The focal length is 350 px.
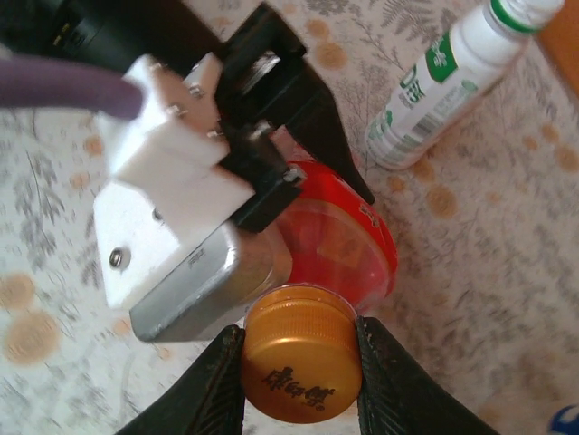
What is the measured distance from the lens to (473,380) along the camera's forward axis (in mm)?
336

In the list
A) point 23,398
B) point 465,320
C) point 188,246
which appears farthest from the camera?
point 465,320

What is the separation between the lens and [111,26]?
11.0cm

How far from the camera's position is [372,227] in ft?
0.410

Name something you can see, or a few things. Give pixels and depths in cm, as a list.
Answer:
- orange cap (298, 363): 8.2 cm
- red bottle (339, 245): 11.6 cm

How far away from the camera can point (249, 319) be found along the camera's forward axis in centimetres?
9.3

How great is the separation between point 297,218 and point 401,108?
0.788 ft

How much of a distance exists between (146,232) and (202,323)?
2.8 cm

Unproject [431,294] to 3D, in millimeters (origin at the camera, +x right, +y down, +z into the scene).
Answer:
(141, 75, 354)

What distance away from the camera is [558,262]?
1.301ft

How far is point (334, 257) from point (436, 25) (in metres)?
0.485

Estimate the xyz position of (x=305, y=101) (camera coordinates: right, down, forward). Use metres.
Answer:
(0.005, -0.042, 0.123)

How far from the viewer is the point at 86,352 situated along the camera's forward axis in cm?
28.0

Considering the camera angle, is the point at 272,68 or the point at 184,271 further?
the point at 272,68

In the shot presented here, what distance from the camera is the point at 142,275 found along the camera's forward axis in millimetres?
88

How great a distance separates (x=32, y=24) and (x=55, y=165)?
252 mm

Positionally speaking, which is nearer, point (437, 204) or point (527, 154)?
point (437, 204)

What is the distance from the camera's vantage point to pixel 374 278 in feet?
0.404
